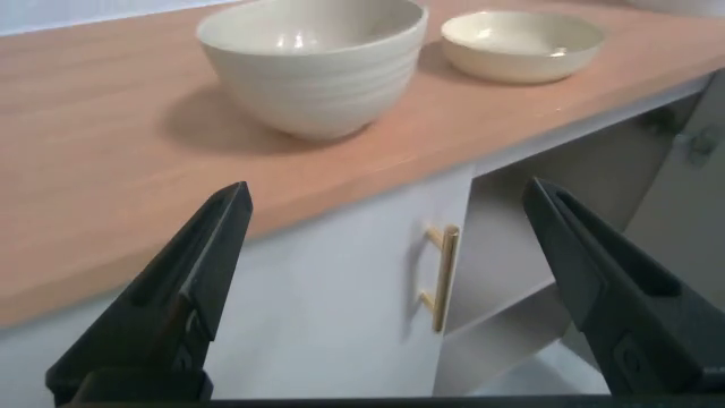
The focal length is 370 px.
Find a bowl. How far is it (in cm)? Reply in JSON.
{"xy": [318, 67], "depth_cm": 18.4}
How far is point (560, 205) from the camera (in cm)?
10.5
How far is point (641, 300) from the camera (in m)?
0.074
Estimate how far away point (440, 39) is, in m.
0.441
